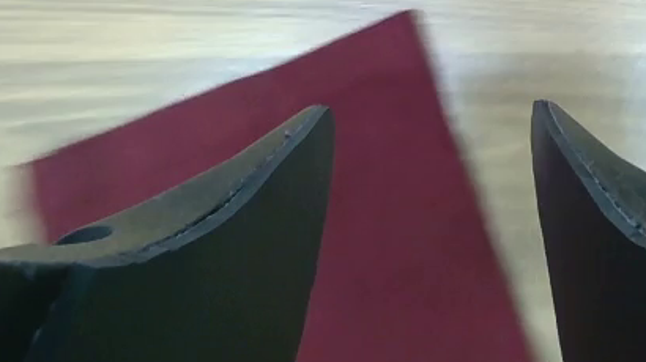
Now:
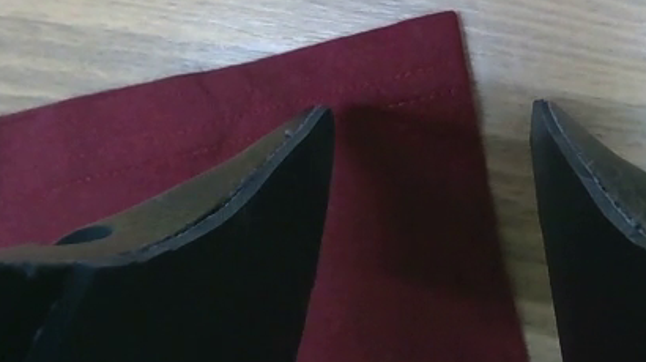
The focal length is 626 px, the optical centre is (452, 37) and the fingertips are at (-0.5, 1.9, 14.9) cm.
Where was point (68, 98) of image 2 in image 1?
[147, 113]
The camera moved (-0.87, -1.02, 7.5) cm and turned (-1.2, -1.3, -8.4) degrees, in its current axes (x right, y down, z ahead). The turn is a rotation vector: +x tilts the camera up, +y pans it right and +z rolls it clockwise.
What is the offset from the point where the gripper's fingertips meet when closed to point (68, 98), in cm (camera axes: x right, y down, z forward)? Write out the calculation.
In image 1: (147, 113)
Lens distortion: small
Corrected for the turn = (147, 113) rotated by (1.2, 1.3, 8.4) degrees = (158, 55)
Disparity in x = 158 - 68 = 90 px
Pixels from centre = 158 - 452 = -294 px
Depth = (focal length * move right - pixels from centre * move ahead) / disparity = (626 * (-0.87) - (-294) * 7.5) / 90 = (-544.62 - (-2205)) / 90 = 1660.38 / 90 = 18.4 cm
Right of the camera = (x - centre x) * depth / focal length = (68 - 452) * 18.4 / 626 = -11.3 cm
Down from the camera = (y - centre y) * depth / focal length = (98 - 37) * 18.4 / 626 = 1.8 cm
Offset = (right, down, depth) - fingertips = (-11.3, 1.8, 18.4) - (-0.5, 1.9, 14.9) = (-10.8, -0.1, 3.5) cm
Between the fingers? no
